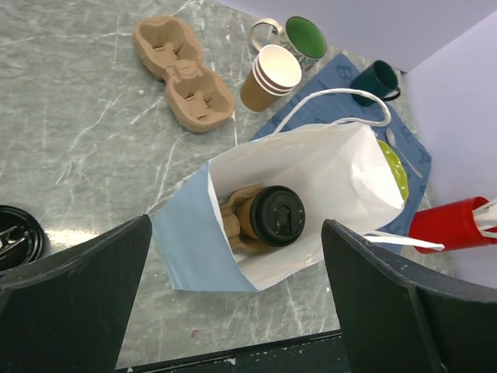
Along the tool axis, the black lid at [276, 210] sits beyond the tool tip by 0.169 meters.
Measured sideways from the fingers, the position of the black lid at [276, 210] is 0.045 meters right.
